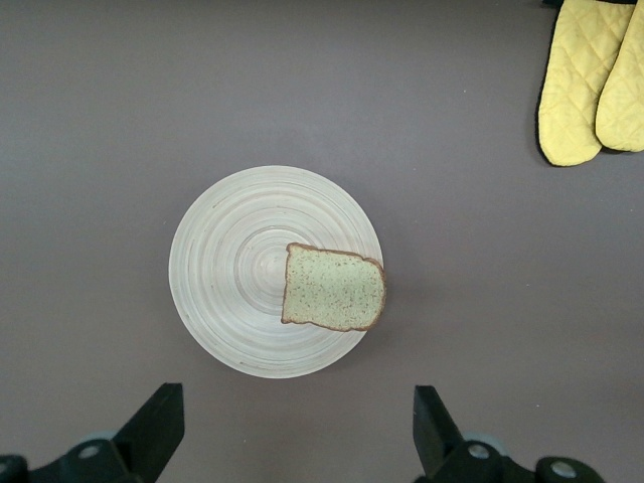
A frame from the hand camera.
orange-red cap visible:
No.
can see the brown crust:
Yes.
